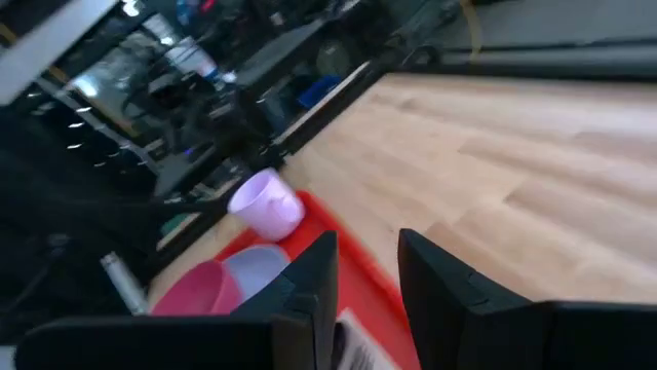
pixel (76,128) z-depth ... 315.2 cm
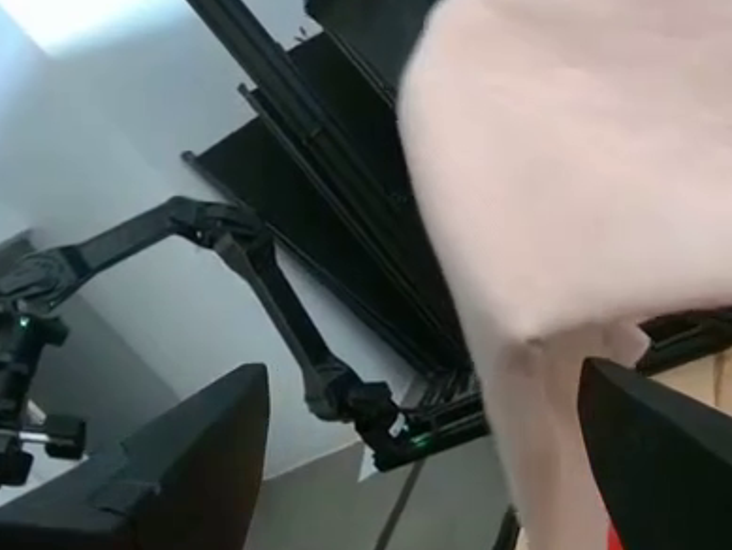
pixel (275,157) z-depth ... 344.0 cm
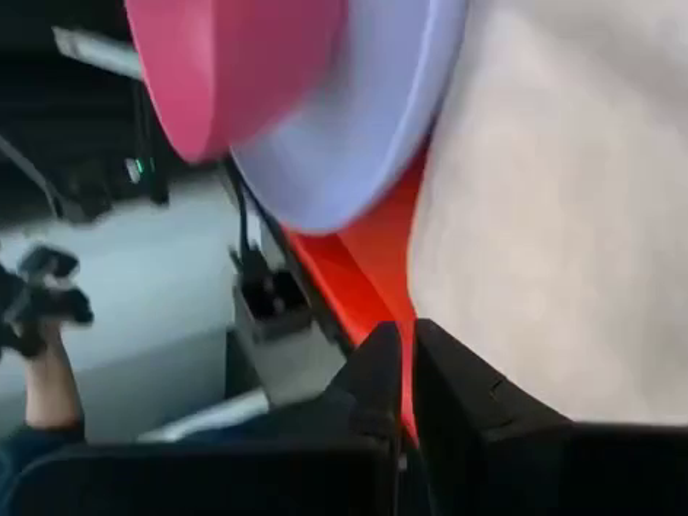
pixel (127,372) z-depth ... 367.7 cm
